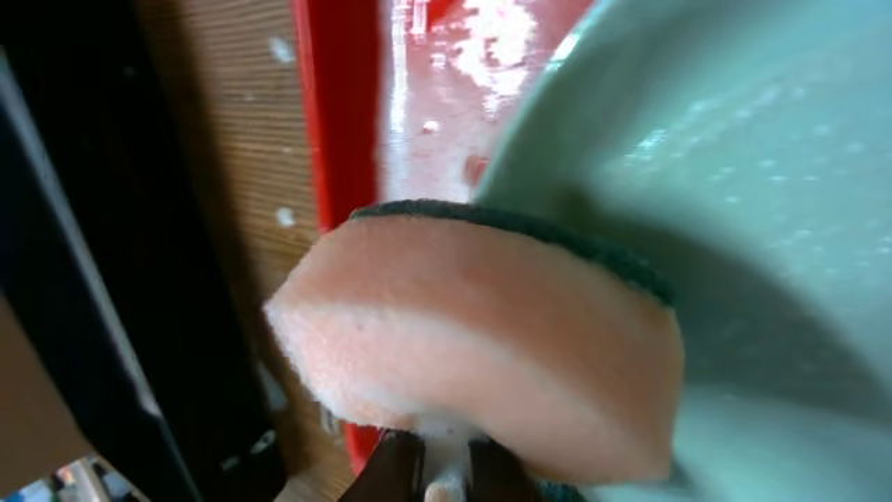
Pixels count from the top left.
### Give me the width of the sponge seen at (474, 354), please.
It measures about 3.9cm.

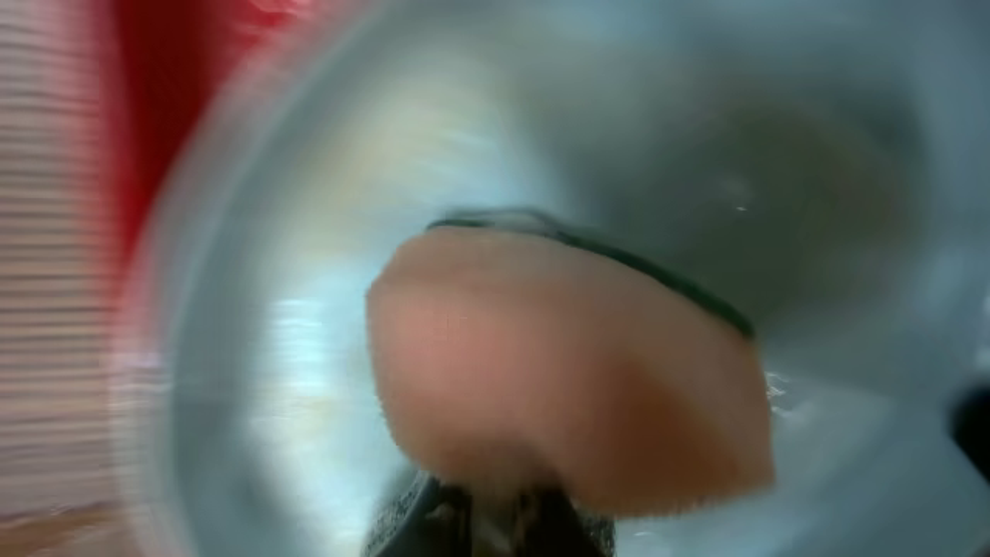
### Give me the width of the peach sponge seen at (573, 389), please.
It measures about 3.7cm.

